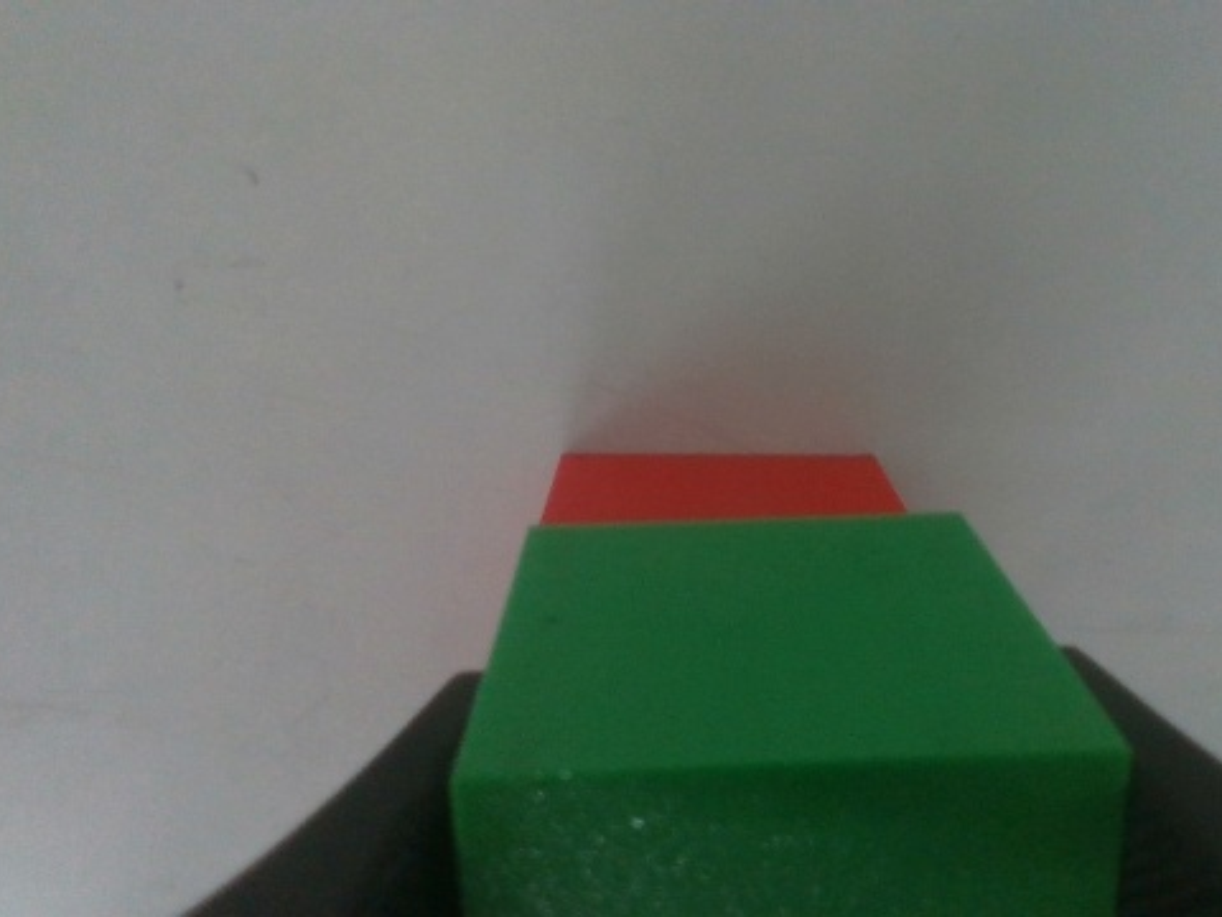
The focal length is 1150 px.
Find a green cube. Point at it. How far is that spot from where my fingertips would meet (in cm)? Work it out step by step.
Where the fingertips would meet: pixel (792, 741), depth ≈ 11.9 cm
Green cube: pixel (790, 729), depth ≈ 8.6 cm
Ahead = object depth - fingertip depth = 8.6 - 11.9 = -3.3 cm
Right of the fingertips ≈ -0.1 cm
Down from the fingertips ≈ -0.9 cm
Straight-line distance = √(ahead² + right² + down²) = √((-3.3)² + (-0.1)² + (-0.9)²) = 3.4 cm
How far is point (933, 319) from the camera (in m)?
0.177
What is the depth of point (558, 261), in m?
0.172
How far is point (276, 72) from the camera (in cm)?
16.5
